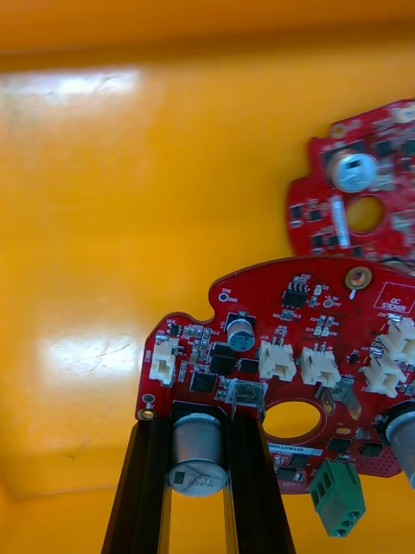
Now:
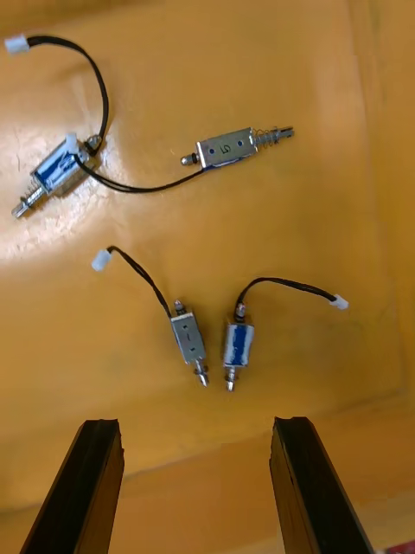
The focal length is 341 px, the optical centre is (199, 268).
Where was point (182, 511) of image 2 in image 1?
out of view
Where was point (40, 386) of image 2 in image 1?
out of view
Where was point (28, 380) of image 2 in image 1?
out of view
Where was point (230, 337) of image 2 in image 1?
out of view
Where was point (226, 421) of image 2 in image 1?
out of view
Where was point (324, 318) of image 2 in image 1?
out of view
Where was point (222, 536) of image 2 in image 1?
out of view
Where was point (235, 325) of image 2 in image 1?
out of view
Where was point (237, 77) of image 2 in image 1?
out of view
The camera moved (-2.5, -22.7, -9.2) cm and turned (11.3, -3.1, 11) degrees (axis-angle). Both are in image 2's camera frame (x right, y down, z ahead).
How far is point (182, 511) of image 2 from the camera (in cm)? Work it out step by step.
In image 1: out of view, so can't triangulate
Depth by eye ≈ 20.0 cm
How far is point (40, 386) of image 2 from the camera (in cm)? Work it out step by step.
In image 1: out of view, so can't triangulate
Depth by eye ≈ 21.2 cm
